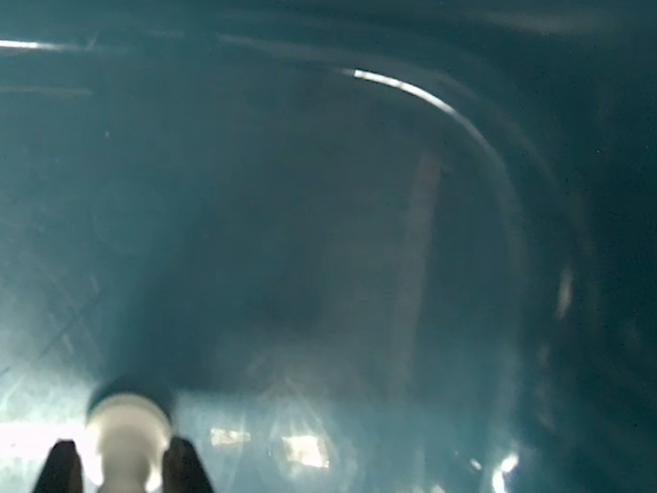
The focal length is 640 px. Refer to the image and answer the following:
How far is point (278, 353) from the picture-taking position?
115 millimetres

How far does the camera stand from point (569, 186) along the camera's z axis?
11.0cm

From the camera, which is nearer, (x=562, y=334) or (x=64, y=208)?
(x=64, y=208)

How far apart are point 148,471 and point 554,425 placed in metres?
0.065

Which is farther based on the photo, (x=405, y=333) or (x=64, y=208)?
(x=405, y=333)

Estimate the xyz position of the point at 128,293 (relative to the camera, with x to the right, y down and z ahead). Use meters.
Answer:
(-0.033, 0.008, 0.105)

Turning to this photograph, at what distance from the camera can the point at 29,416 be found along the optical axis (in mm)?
109

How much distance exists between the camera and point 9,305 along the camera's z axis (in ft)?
0.331

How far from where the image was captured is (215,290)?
0.108 m

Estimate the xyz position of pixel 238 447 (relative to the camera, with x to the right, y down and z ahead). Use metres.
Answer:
(-0.017, 0.032, 0.119)

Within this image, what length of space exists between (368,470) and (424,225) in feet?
0.137

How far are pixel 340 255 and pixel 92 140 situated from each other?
0.044 meters

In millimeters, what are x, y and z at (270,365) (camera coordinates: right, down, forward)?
(-11, 18, 115)

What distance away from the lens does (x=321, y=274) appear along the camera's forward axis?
111 mm

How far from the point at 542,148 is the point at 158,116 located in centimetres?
5.6

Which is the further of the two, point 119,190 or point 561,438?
point 561,438

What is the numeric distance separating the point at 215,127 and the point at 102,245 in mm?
26

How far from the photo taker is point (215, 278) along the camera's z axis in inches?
4.24

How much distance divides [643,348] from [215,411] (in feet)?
0.205

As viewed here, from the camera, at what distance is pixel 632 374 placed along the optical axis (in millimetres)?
113

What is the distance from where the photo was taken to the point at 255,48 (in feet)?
0.310
